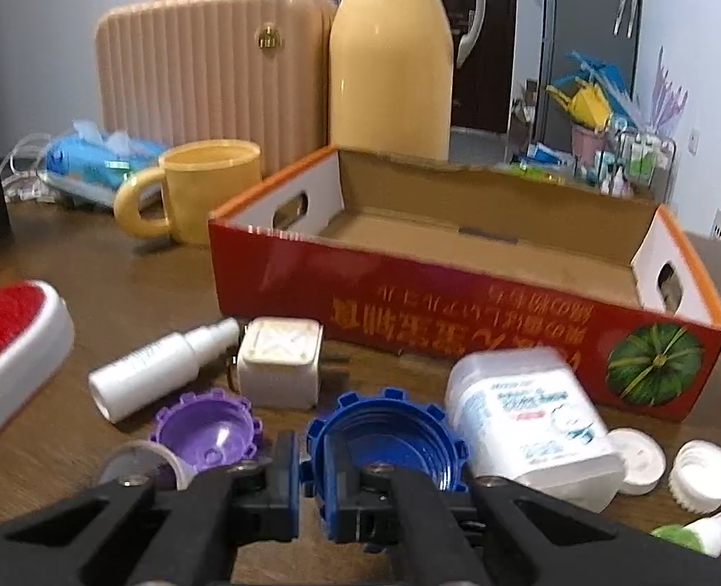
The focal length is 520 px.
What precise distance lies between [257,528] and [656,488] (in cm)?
23.8

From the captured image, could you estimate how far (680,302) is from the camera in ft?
1.07

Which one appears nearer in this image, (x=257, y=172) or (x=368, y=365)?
(x=368, y=365)

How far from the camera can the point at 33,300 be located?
16.8 cm

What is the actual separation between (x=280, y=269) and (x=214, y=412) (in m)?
0.10

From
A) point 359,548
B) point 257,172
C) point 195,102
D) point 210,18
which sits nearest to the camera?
point 359,548

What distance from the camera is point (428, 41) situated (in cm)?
50.2

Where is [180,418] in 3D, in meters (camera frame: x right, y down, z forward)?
(-0.090, 0.063, 0.245)

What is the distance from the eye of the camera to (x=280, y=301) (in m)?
0.34

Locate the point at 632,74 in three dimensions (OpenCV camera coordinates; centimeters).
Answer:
(158.8, -126.0, 250.9)

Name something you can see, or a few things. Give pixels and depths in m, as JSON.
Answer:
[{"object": "white spray bottle", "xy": [161, 364], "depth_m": 0.269}, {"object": "box", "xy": [461, 291], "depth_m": 0.286}, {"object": "blue lid", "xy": [389, 438], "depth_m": 0.159}, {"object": "cream square block", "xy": [281, 364], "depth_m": 0.265}, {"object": "purple lid", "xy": [204, 432], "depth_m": 0.252}, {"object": "white tub", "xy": [531, 425], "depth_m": 0.215}]

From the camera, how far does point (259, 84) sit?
0.54 m

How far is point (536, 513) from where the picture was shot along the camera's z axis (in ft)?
0.26

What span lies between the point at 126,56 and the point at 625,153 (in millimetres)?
1836

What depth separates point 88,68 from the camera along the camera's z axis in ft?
9.63

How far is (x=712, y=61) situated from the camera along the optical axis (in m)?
1.35

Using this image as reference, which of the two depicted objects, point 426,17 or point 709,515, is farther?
point 426,17

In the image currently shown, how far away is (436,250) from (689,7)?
2026 millimetres
